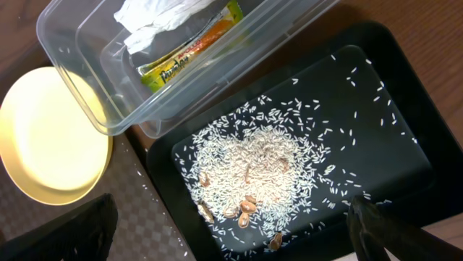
The gripper needs to line up with the black tray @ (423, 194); what side-to-side move does that take? Roughly is fine. Answer: Right by 19 centimeters
Quick check: fingertips to the black tray, along the approach axis, how far? Roughly is fine. Answer: 11 centimeters
